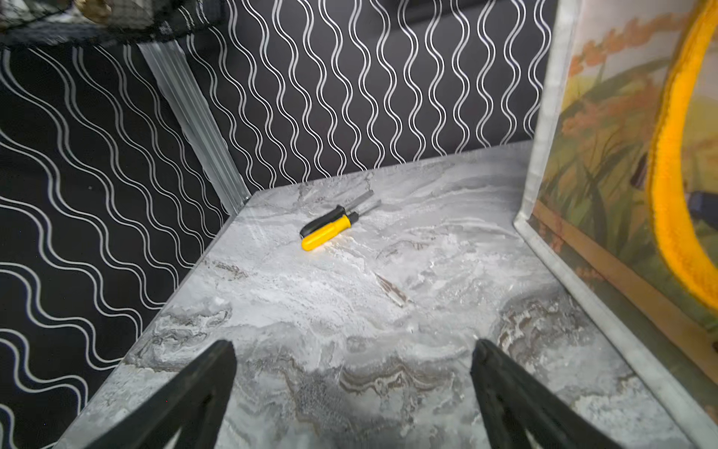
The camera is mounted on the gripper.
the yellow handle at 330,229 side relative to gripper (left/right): left
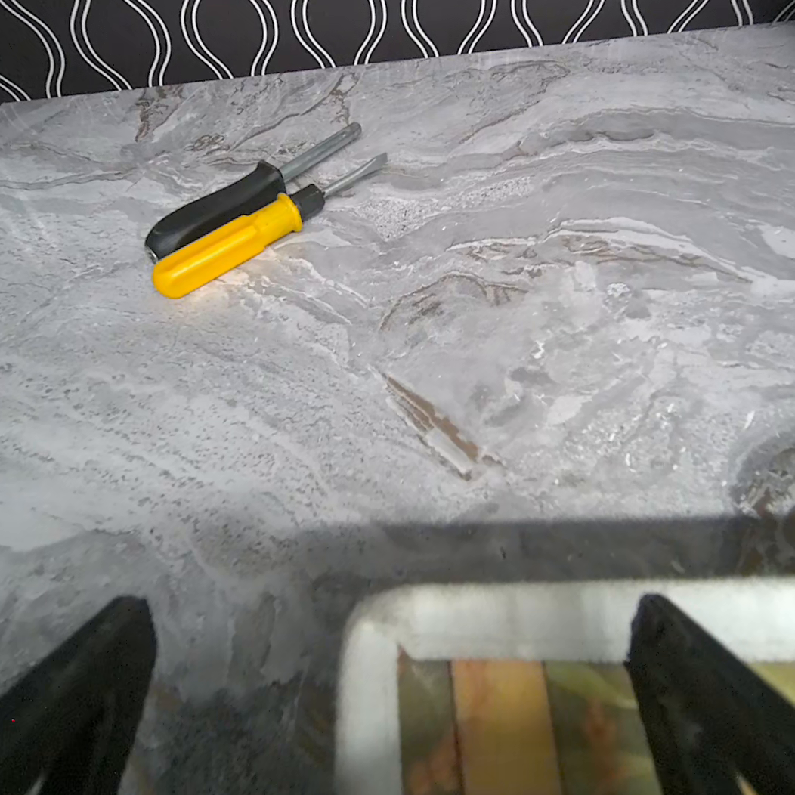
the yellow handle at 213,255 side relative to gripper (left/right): left
